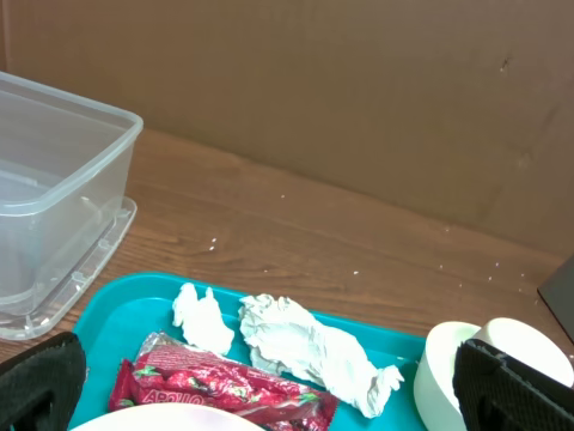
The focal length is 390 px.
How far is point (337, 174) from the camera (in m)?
0.618
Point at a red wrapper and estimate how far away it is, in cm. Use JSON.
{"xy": [178, 372], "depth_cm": 22.8}
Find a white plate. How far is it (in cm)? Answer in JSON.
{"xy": [183, 412], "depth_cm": 21.2}
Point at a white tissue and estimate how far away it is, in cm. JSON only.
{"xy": [300, 347], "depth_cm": 29.0}
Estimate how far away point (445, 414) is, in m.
0.255
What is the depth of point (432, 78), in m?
0.532
